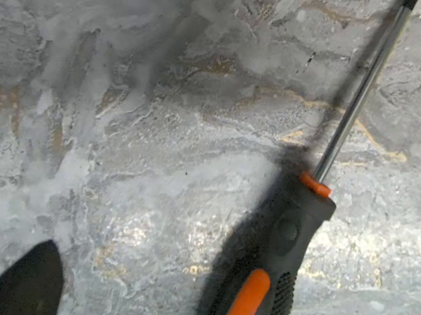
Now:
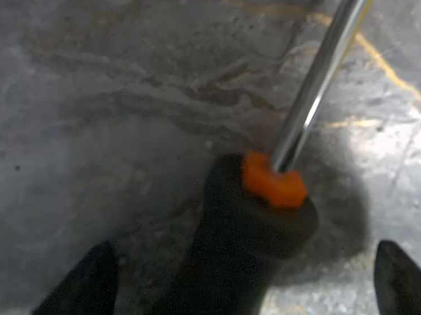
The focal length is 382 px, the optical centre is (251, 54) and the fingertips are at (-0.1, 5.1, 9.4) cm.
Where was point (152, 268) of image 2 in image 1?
[244, 238]
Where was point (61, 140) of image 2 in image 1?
[209, 160]
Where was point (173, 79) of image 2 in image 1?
[267, 133]
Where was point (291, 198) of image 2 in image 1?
[325, 192]
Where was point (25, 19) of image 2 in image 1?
[203, 100]
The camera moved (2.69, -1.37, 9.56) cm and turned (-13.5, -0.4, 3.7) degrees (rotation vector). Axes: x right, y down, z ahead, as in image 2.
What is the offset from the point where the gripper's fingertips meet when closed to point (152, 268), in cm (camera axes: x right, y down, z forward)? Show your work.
In image 1: (244, 238)
Lens distortion: small
With the camera's turn undone = (244, 238) rotated by (13.5, 0.4, -3.7) degrees = (255, 137)
Disparity in y = 137 - 268 = -131 px
Pixels from centre = 137 - 54 = 83 px
Depth = (focal length * move down - pixels from centre * move ahead) / disparity = (382 * (-1.37) - 83 * 9.56) / (-131) = (-523.34 - 793.48) / (-131) = -1316.82 / (-131) = 10.1 cm
Right of the camera ~ -2.6 cm
Down from the camera ~ 5.3 cm
Offset = (right, down, depth) - fingertips = (-2.6, 5.3, 10.1) - (-0.1, 5.1, 9.4) = (-2.5, 0.2, 0.7) cm
If I closed now, would that point be between the fingertips? maybe
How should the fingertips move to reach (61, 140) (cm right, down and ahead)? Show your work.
In image 1: (209, 160)
Lens distortion: small
With the camera's turn undone = (209, 160) rotated by (13.5, 0.4, -3.7) degrees = (217, 70)
Disparity in x = 217 - 61 = 156 px
Pixels from centre = 217 - 251 = -34 px
Depth = (focal length * move right - pixels from centre * move ahead) / disparity = (382 * 2.69 - (-34) * 9.56) / 156 = (1027.58 - (-325.04)) / 156 = 1352.62 / 156 = 8.7 cm
Right of the camera ~ -4.3 cm
Down from the camera ~ 1.8 cm
Offset = (right, down, depth) - fingertips = (-4.3, 1.8, 8.7) - (-0.1, 5.1, 9.4) = (-4.2, -3.3, -0.7) cm
If I closed now, would that point be between the fingertips? no
